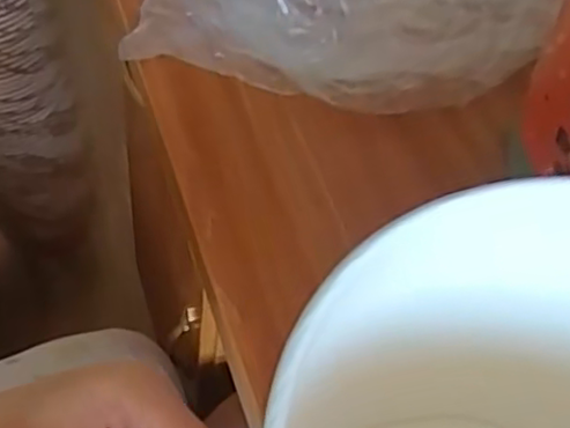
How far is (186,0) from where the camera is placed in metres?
0.416

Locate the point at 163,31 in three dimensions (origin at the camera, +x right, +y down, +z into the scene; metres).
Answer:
(-0.068, -0.101, 0.406)

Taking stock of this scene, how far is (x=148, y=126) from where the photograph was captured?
2.988 ft

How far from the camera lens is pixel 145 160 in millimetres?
925

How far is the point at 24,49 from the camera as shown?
0.757 m

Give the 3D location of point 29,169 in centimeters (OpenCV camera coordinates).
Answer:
(-32.7, -5.8, 90.9)

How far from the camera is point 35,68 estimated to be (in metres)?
0.788

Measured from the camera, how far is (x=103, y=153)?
1082mm

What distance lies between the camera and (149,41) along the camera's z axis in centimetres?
40.3

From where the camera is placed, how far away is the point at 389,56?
0.394 metres

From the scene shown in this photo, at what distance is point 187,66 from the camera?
0.400 meters
